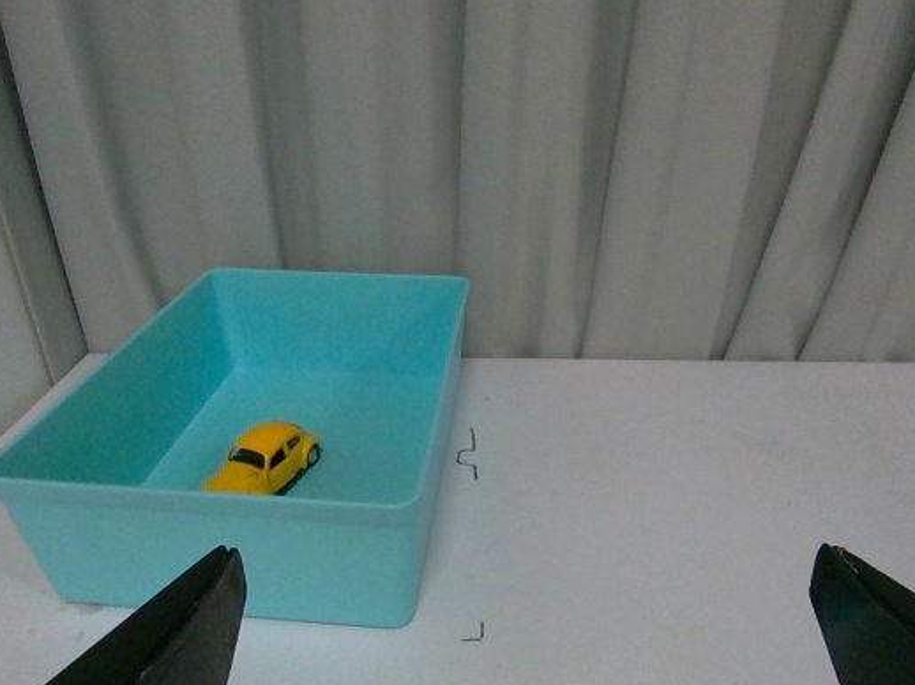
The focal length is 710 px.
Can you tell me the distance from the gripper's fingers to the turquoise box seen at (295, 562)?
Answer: Measured at the fingertips, my distance to the turquoise box seen at (295, 562) is 29.4 cm.
